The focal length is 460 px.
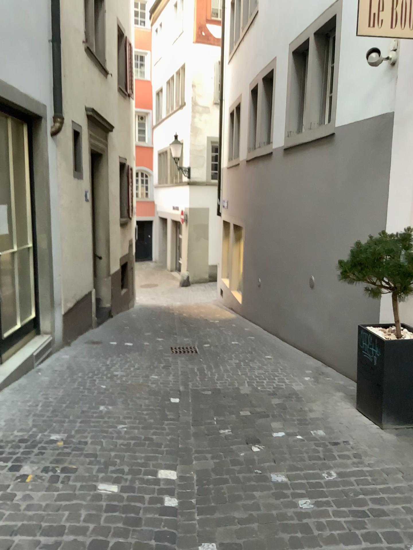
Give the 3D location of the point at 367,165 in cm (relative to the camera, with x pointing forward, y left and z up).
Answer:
(439, -154, 99)

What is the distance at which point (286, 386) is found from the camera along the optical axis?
4.48m

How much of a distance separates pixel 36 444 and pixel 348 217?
350 cm

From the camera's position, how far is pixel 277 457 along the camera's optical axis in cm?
295

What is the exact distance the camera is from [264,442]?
317 cm

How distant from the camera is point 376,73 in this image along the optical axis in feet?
13.4

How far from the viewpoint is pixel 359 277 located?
3539 millimetres

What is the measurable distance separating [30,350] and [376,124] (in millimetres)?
4186

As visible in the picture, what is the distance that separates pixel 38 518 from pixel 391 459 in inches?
83.0

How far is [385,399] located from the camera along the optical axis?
11.3ft

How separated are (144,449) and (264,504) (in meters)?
0.93

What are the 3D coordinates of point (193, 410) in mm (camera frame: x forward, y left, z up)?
(3811, 99, -1170)

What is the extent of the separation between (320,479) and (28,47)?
469cm

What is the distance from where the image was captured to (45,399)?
3.85 metres

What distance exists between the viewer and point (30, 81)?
15.5 ft

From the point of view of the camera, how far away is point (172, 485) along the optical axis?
260 cm

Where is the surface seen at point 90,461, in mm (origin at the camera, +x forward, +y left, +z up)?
(2797, 699, -1172)

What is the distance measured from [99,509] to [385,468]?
1706 millimetres
